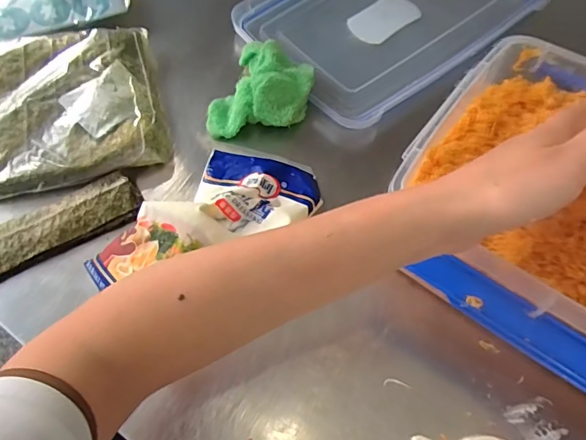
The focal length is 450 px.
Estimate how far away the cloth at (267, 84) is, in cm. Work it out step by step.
Edge pixels: (208, 105), (307, 105)
Actual size ≈ 11.0 cm
Size in the image = 307 - 208 = 99 px
Depth = focal length × actual size / size in the image = 450 × 11.0 / 99 = 50.0 cm
